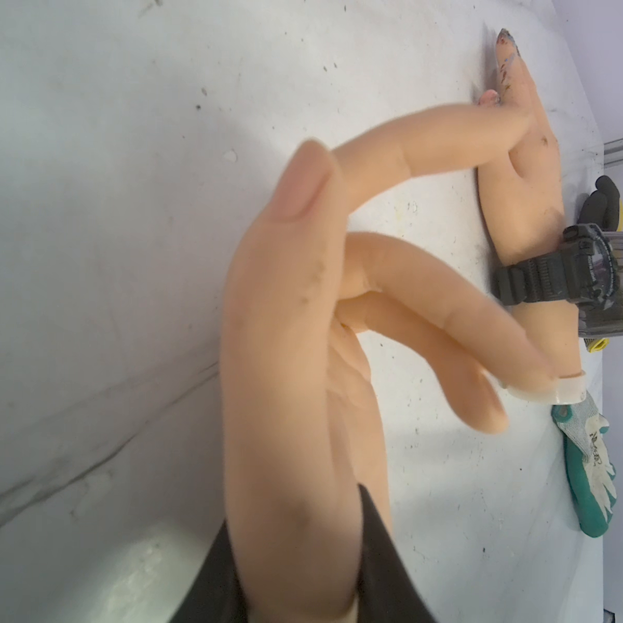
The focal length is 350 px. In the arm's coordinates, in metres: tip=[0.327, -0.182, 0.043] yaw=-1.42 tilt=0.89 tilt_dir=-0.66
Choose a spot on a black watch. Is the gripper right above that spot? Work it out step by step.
Black watch: at (574, 273)
Going straight down, the gripper lands at: (248, 475)
Gap right in the image ≈ 0.202 m
Gap up in the image ≈ 0.081 m
Image right, in the arm's axes = (cos(yaw), sin(yaw)) = (cos(-1.42), sin(-1.42)) = (0.150, -0.989)
Image up, in the arm's axes = (-sin(yaw), cos(yaw)) = (0.989, 0.150)
Move = gap right × image right + gap up × image up = 0.202 × (0.150, -0.989) + 0.081 × (0.989, 0.150) = (0.110, -0.188) m
New position = tip + move = (0.327, -0.182) + (0.110, -0.188) = (0.437, -0.370) m
Length of the move = √(0.110² + (-0.188)²) = 0.218 m
Lined up (within 0.02 m)? 0.218 ≥ 0.02, so no
